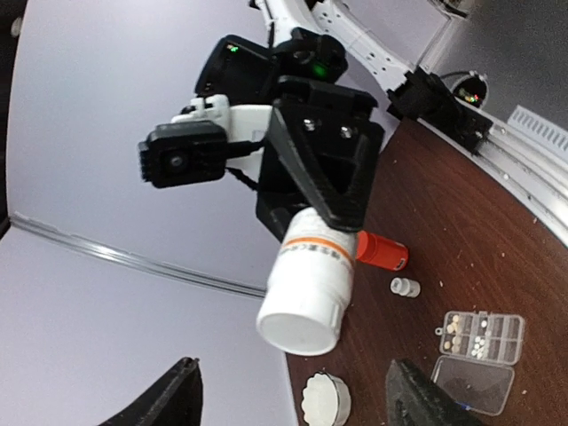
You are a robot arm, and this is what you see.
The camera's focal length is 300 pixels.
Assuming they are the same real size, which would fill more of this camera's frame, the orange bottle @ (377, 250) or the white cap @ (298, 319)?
the white cap
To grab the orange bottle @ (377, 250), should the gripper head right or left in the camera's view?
right
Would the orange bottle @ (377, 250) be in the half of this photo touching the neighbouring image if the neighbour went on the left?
no
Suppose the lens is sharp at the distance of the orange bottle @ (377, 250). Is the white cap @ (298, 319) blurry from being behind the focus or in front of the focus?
in front of the focus
